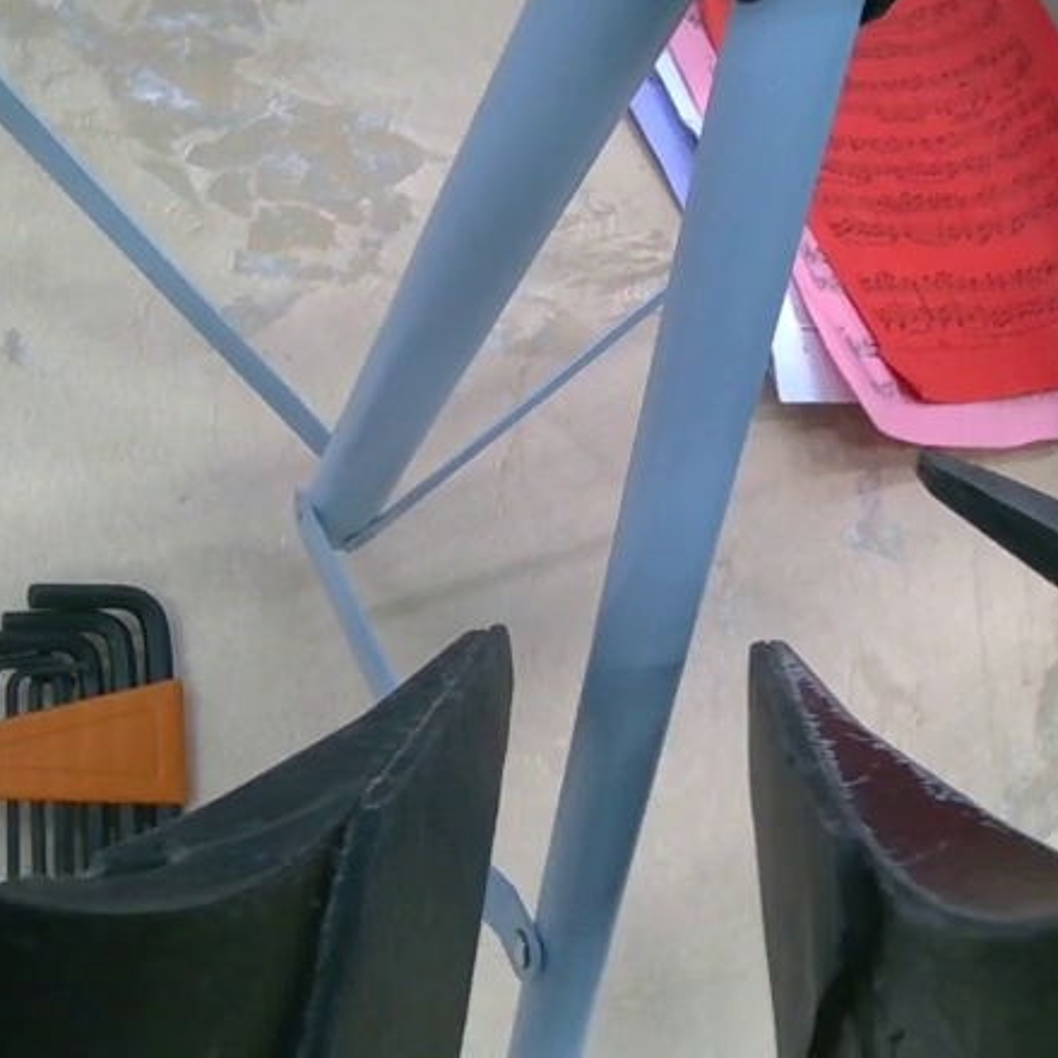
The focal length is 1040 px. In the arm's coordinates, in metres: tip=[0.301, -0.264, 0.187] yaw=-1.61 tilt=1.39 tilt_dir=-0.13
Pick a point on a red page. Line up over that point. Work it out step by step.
Red page: at (994, 229)
Spot straight below the gripper: (627, 656)
Offset right in the image ≈ 0.265 m
Offset up in the image ≈ 0.327 m
Image right, in the arm's axes = (cos(yaw), sin(yaw)) = (cos(-1.61), sin(-1.61)) = (-0.039, -0.999)
Image up, in the arm's axes = (-sin(yaw), cos(yaw)) = (0.999, -0.039)
Move = offset right × image right + offset up × image up = 0.265 × (-0.039, -0.999) + 0.327 × (0.999, -0.039) = (0.316, -0.277) m
Goal = tip + move = (0.301, -0.264) + (0.316, -0.277) = (0.617, -0.541) m
Length of the move = √(0.316² + (-0.277)²) = 0.420 m
Already lined up (within 0.02 m)? 0.420 ≥ 0.02, so no
